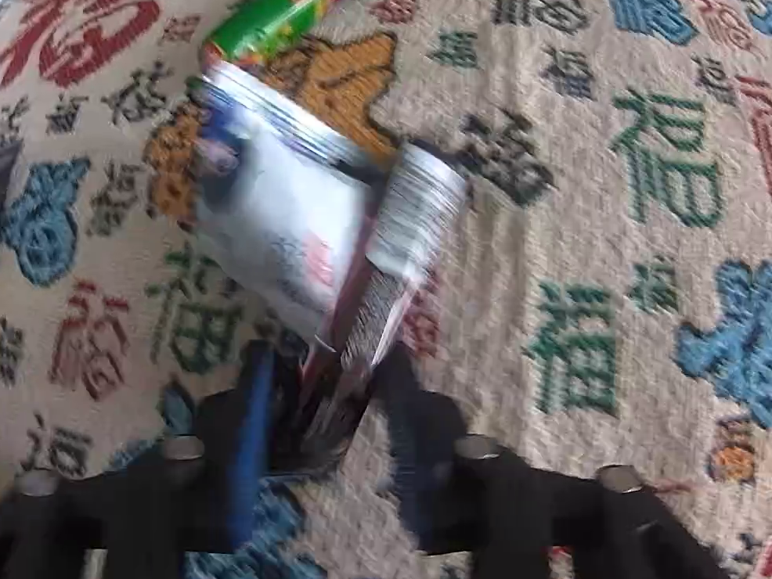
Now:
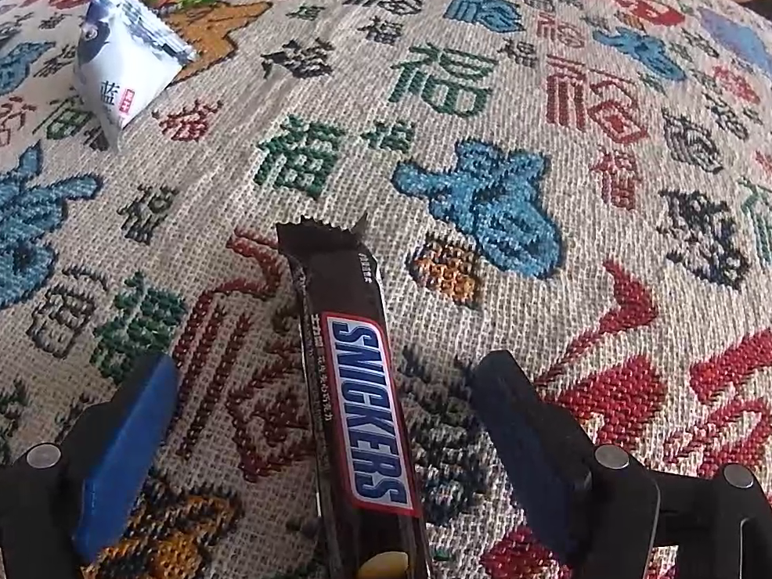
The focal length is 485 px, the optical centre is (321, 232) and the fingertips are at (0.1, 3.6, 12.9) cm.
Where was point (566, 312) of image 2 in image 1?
out of view
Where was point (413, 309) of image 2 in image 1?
[713, 507]
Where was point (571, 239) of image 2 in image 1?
out of view
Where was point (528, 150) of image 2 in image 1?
[769, 260]
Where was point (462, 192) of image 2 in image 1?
[734, 351]
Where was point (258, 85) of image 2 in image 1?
[471, 227]
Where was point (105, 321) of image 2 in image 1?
out of view
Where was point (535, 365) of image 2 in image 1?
out of view
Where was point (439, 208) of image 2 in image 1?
[720, 383]
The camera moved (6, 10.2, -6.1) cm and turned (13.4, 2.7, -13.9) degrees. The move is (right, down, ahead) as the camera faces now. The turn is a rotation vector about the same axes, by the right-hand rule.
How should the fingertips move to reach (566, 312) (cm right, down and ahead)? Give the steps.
Same point in image 1: out of view, so can't triangulate
Depth by eye ~ 12.8 cm
Right of the camera ~ 7.2 cm
Down from the camera ~ 2.3 cm
Offset = (right, down, depth) - fingertips = (7.2, 2.3, 12.8) - (0.1, 3.6, 12.9) = (7.1, -1.3, -0.1) cm
Would the fingertips close on that exact spot? no
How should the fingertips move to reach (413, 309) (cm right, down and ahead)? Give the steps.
Same point in image 1: (713, 507)
Lens distortion: too large to triangulate
Depth by eye ~ 12.9 cm
Right of the camera = (x - centre x) * depth / focal length = (413 - 321) * 12.9 / 485 = 2.4 cm
Down from the camera = (y - centre y) * depth / focal length = (309 - 232) * 12.9 / 485 = 2.0 cm
Offset = (right, down, depth) - fingertips = (2.4, 2.0, 12.9) - (0.1, 3.6, 12.9) = (2.3, -1.6, 0.0) cm
Would the fingertips close on that exact spot? maybe
